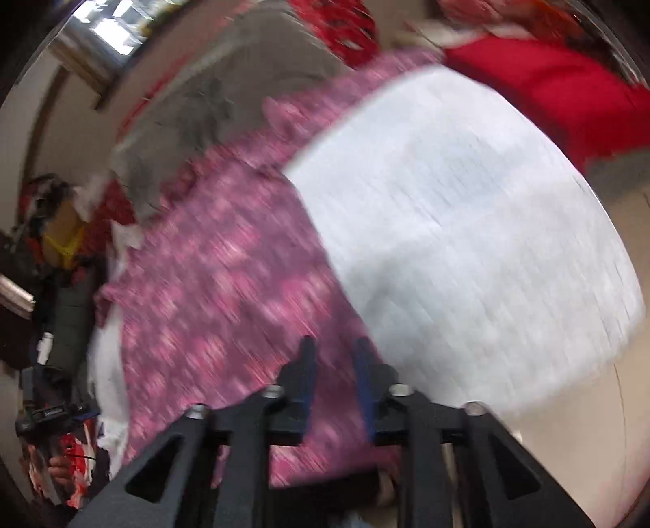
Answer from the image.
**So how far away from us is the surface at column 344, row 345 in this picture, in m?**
About 0.200 m.

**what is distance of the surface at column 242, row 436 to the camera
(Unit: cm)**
About 5.7 cm.

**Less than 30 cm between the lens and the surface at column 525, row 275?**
Yes.

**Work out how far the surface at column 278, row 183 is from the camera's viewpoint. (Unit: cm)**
About 31.8 cm.

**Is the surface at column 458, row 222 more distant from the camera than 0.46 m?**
No.

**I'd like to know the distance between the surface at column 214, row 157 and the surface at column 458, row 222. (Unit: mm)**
About 471 mm.

